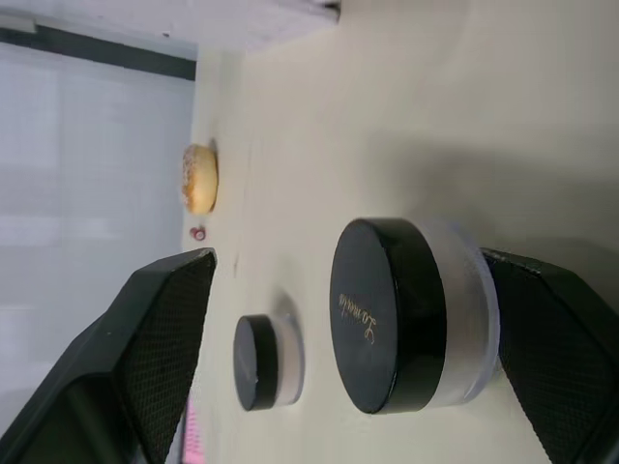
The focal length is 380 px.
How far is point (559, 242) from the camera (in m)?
0.09
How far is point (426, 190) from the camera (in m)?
0.13
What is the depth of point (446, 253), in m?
0.09
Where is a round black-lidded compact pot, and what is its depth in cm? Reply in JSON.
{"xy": [413, 306], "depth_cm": 8.2}
